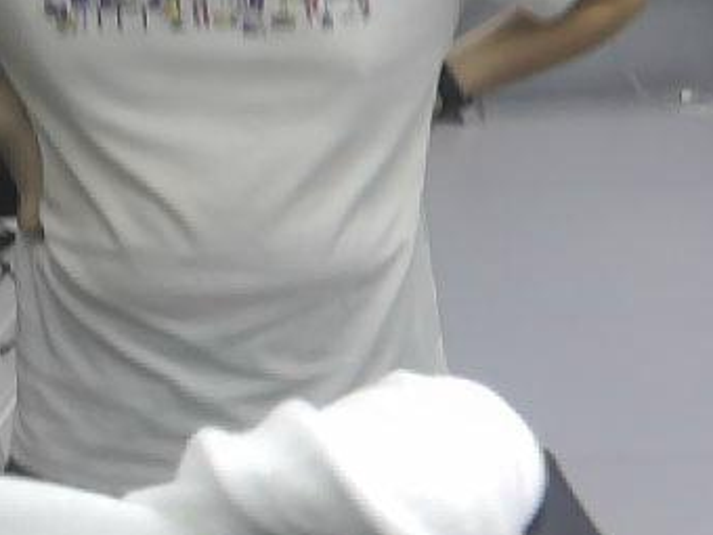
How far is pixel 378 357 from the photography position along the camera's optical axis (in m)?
0.957

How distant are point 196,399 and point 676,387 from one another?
1.643 meters

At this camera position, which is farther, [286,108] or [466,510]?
[286,108]

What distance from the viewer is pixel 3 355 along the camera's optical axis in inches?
83.73

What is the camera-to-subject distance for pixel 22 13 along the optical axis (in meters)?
0.851

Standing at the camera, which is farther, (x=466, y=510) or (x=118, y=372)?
(x=118, y=372)

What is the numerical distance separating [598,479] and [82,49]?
148.3cm

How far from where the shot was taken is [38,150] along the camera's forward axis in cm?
92.1

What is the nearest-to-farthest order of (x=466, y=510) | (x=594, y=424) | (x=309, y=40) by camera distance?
(x=466, y=510), (x=309, y=40), (x=594, y=424)

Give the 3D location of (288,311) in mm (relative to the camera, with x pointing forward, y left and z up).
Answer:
(895, 58, -38)

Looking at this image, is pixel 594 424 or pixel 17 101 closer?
pixel 17 101

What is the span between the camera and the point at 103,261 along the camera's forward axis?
0.884m

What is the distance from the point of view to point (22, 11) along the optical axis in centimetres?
85.0

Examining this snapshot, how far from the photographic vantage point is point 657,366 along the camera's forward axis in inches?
93.77

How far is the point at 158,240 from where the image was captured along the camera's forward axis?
869 millimetres

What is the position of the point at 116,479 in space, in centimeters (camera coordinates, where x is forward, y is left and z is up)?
(94.7, 20.9, -18.6)

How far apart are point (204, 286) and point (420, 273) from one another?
8.83 inches

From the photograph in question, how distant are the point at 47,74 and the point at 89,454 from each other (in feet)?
1.076

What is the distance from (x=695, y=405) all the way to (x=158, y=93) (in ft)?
5.576

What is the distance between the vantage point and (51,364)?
942mm

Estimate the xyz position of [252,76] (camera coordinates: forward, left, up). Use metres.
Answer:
(0.851, 0.083, 0.155)

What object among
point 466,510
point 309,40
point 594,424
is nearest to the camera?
point 466,510

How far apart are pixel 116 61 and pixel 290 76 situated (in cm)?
13.6
